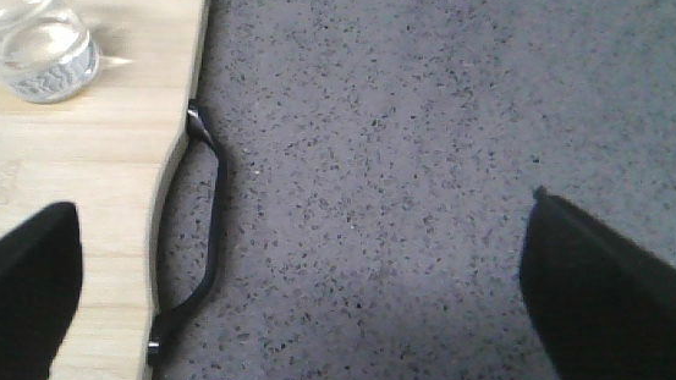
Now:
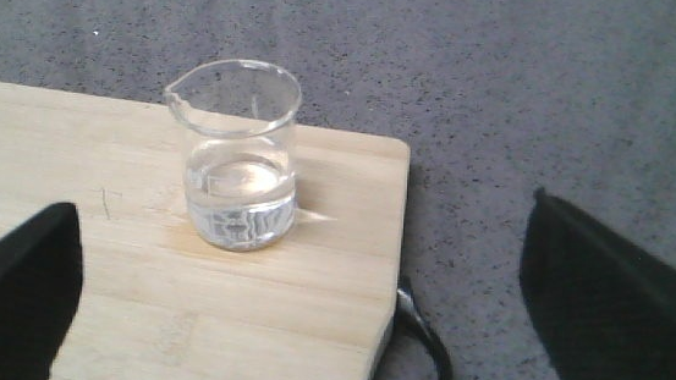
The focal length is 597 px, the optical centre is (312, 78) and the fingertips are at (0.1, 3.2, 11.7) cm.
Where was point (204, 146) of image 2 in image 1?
out of view
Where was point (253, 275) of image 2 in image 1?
[64, 121]
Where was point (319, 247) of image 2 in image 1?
[121, 88]
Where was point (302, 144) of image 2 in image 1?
out of view
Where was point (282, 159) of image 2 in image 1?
[73, 17]
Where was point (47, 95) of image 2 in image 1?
out of view
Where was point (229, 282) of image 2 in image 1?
[44, 131]
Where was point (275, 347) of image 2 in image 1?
[85, 176]
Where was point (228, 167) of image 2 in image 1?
[27, 33]
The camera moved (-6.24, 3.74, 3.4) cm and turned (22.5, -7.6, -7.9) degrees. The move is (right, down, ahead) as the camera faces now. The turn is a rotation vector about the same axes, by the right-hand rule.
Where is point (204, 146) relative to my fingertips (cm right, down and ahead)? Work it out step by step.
Same point in image 1: out of view, so can't triangulate
Depth ≈ 20.7 cm
Right of the camera = (x − centre x) × depth ÷ focal length = (204 − 312) × 20.7 ÷ 597 = -3.7 cm
Down from the camera = (y − centre y) × depth ÷ focal length = (146 − 78) × 20.7 ÷ 597 = 2.4 cm
Offset = (right, down, depth) − fingertips = (-3.7, 2.4, 20.7) − (0.1, 3.2, 11.7) = (-3.8, -0.8, 9.0) cm
If I closed now, would that point be between the fingertips? no
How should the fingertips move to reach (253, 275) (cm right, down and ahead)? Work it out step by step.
Same point in image 1: (64, 121)
Lens distortion: small
With the camera's turn undone = (64, 121) rotated by (-22.5, 7.6, 7.9) degrees = (113, 335)
Disparity in x = 113 − 253 = -140 px
Pixels from centre = 113 − 312 = -199 px
Depth = (focal length × move right − pixels from centre × move ahead) ÷ disparity = (597 × (-6.24) − (-199) × 3.4) ÷ (-140) = (-3725.28 − (-676.6)) ÷ (-140) = -3048.68 ÷ (-140) = 21.8 cm
Right of the camera = (x − centre x) × depth ÷ focal length = (253 − 312) × 21.8 ÷ 597 = -2.2 cm
Down from the camera = (y − centre y) × depth ÷ focal length = (275 − 78) × 21.8 ÷ 597 = 7.2 cm
Offset = (right, down, depth) − fingertips = (-2.2, 7.2, 21.8) − (0.1, 3.2, 11.7) = (-2.3, 4.0, 10.1) cm
If I closed now, would that point be between the fingertips? no
